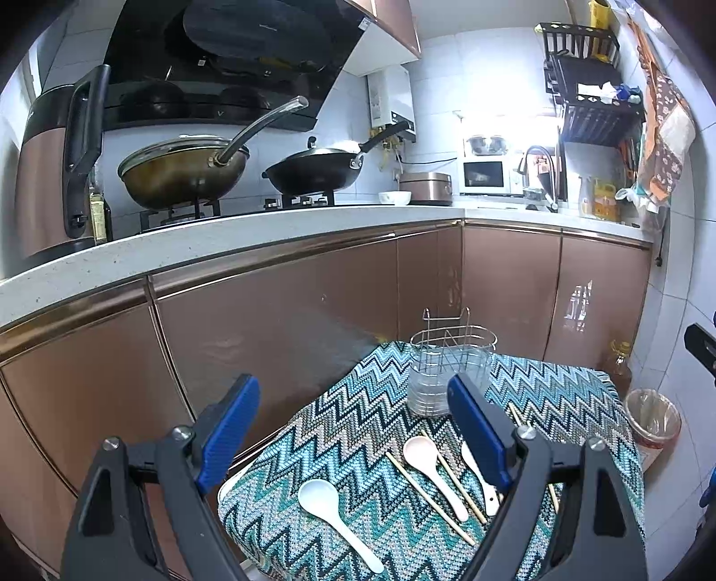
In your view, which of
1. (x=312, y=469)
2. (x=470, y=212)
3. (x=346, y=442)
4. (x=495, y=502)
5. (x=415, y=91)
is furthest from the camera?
(x=415, y=91)

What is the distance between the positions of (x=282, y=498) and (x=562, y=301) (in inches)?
46.79

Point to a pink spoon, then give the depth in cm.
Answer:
(430, 465), 32.0 cm

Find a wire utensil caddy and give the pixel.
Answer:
(452,371)

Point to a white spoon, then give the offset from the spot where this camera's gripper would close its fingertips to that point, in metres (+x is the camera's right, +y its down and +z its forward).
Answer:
(331, 514), offset (-0.026, 0.222, 0.127)

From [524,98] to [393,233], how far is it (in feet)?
4.895

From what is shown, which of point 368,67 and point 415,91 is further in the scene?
point 415,91

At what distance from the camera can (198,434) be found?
0.075 meters

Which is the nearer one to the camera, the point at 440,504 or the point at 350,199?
the point at 440,504

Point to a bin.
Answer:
(654,425)

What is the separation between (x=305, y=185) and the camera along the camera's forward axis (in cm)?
75.8

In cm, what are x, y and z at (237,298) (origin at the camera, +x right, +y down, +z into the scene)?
(-16.3, -0.4, 36.3)

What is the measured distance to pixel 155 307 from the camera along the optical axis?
0.270 m

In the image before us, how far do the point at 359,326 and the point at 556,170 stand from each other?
4.751ft

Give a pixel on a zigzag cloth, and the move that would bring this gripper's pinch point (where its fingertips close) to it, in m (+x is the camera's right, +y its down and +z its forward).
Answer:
(381,420), offset (0.046, 0.167, 0.301)

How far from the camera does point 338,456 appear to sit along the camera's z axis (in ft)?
1.180

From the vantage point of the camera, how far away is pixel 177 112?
1.882 feet

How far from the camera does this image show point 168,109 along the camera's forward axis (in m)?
0.539

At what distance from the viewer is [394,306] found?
0.724 meters

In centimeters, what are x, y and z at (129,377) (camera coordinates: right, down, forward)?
(-27.6, 9.4, 24.4)

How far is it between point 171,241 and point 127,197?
1.897ft

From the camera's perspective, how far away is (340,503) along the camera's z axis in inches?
10.92
